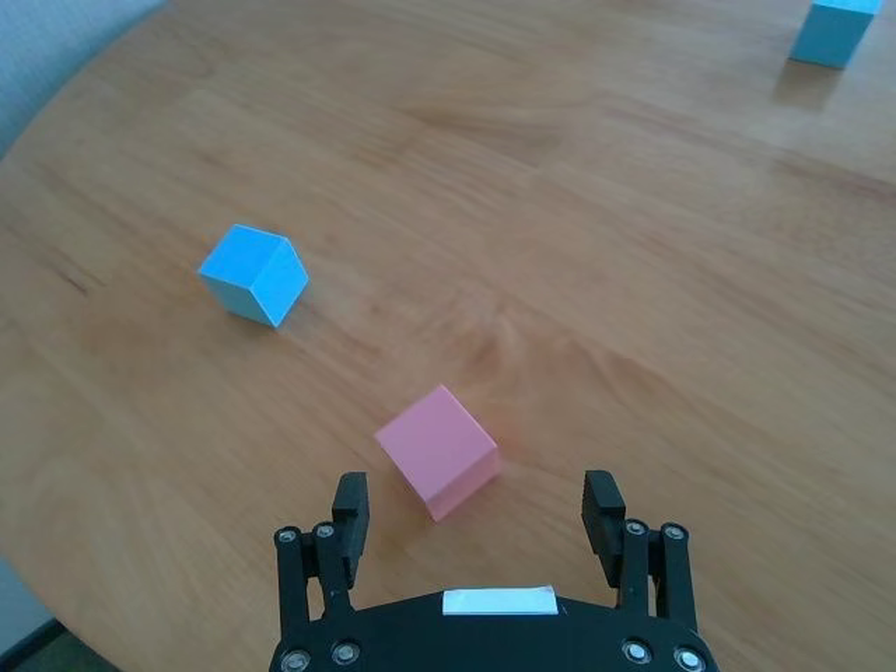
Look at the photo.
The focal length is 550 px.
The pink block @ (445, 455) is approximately 1.2 inches in width.
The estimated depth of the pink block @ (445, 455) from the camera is 7.2 inches.
